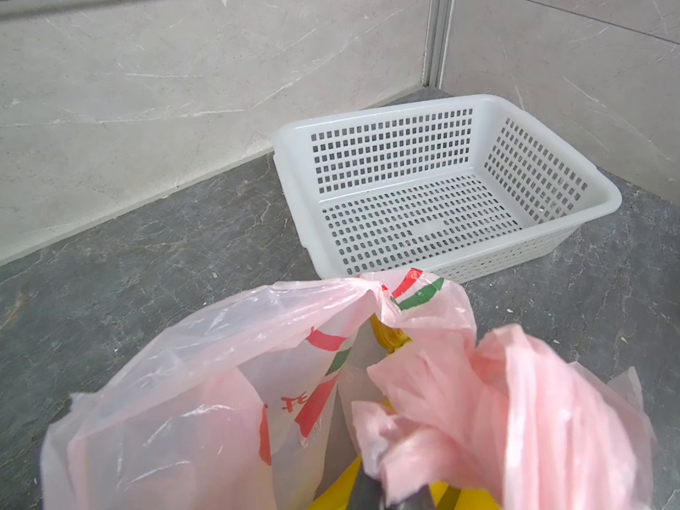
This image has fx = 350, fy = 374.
- Between point (420, 55) and point (214, 176), what's the distance, in inches?
- Straight line: 20.7 in.
- Distance from camera: which is greater, point (420, 55) or point (516, 356)?
- The more distant is point (420, 55).
- I'm trying to tell which is farther from the camera, point (15, 494) or point (186, 136).
- I think point (186, 136).
- Is point (214, 176) in front of point (518, 57), as seen from the camera? Return a boolean.
- True
- Point (374, 143) from point (15, 494), distance, in inches?
- Roughly 19.0 in in a straight line.
